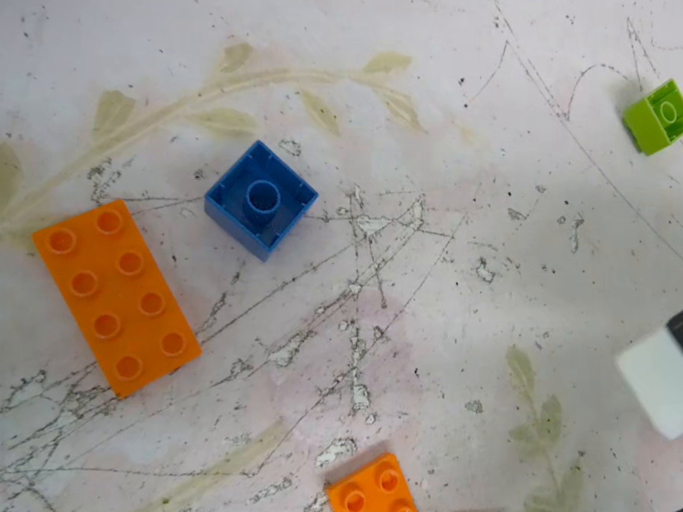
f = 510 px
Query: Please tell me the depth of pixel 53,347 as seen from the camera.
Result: 8.1 inches
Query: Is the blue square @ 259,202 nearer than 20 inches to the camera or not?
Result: Yes
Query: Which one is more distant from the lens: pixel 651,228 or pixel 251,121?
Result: Pixel 651,228
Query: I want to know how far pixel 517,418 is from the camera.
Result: 9.5 inches
